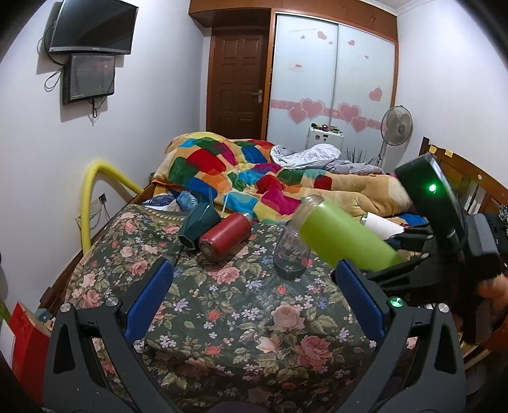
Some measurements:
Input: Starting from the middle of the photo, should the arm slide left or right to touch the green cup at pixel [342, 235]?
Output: right
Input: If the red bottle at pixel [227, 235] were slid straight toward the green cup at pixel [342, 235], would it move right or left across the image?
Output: right
